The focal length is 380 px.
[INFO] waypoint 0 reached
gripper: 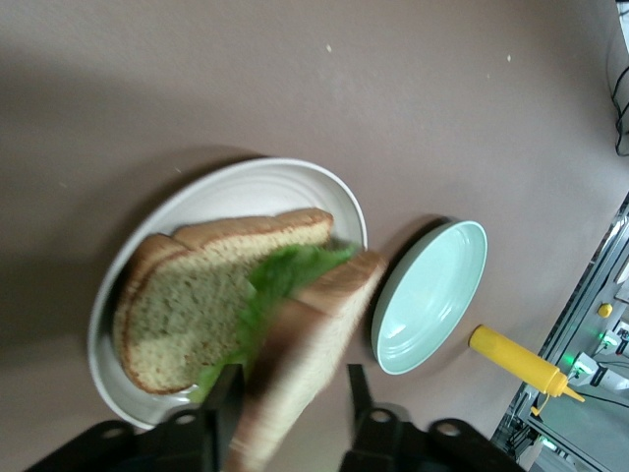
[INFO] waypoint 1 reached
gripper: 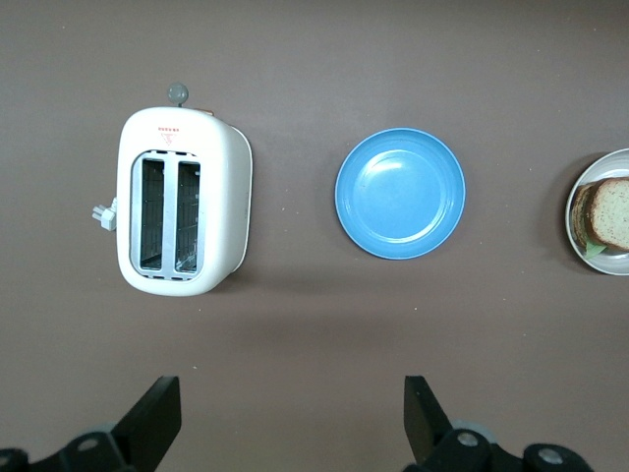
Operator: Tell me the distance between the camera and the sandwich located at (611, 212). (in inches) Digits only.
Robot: 21.5
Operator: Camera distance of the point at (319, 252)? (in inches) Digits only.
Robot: 24.0
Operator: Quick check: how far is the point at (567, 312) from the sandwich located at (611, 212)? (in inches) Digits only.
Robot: 7.1
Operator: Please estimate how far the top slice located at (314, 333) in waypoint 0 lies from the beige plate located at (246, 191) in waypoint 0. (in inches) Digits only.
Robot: 4.4
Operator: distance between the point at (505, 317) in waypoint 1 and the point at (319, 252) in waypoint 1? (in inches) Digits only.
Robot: 12.9
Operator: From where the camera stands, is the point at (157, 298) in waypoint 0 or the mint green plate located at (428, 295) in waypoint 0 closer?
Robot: point at (157, 298) in waypoint 0
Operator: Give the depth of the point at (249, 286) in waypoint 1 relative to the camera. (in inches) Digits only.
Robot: 24.2
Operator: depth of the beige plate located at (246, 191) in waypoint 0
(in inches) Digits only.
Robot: 9.0
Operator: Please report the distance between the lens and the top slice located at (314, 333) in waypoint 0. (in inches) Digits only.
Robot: 5.9
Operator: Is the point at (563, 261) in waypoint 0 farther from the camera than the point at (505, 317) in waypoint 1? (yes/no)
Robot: yes
